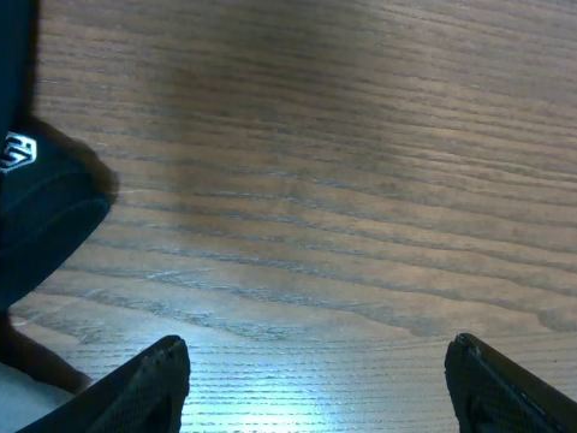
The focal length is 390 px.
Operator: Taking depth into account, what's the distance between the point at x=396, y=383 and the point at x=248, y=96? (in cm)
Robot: 16.5 cm or so.
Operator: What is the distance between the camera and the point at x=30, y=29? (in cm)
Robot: About 17.5 cm.
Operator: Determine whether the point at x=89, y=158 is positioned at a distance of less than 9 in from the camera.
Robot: Yes.
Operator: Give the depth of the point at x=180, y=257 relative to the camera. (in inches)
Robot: The depth is 7.3 in.
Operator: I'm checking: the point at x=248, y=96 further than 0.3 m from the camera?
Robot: No.
